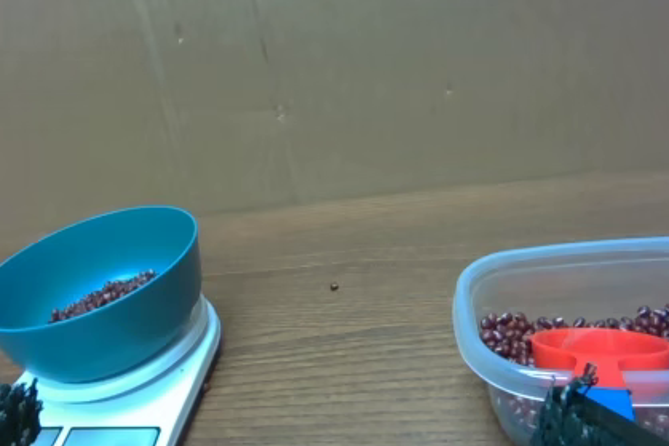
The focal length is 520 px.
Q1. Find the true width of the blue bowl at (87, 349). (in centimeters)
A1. 13.7 cm

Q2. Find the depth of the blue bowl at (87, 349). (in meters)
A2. 0.323 m

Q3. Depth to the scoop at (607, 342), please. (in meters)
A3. 0.268 m

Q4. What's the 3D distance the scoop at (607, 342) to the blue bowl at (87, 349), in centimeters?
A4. 29.8 cm

